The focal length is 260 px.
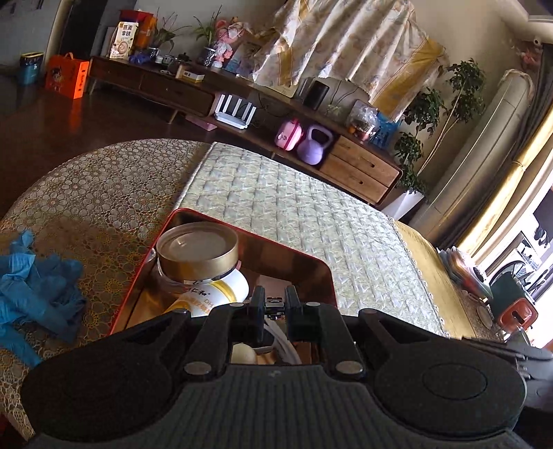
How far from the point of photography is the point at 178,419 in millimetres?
41

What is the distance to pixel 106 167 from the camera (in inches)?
13.13

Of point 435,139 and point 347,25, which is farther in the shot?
point 435,139

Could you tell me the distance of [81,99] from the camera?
138.1 centimetres

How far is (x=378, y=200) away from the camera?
173.4cm

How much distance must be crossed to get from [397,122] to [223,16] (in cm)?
151.6

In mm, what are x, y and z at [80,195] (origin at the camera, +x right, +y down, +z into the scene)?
(-256, -46, 271)

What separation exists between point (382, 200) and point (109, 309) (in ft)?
5.951

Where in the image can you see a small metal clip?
(275, 304)

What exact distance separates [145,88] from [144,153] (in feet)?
4.903

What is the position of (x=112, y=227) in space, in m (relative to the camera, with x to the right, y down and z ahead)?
(-0.192, -0.003, 0.266)

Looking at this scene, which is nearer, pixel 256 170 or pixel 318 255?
pixel 318 255

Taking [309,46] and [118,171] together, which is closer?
[118,171]

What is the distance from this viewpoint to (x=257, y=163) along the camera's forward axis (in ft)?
1.706

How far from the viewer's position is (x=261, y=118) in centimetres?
181.5

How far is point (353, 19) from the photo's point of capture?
1219 mm

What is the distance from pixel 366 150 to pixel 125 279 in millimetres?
1633

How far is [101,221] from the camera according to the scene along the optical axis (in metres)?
0.263
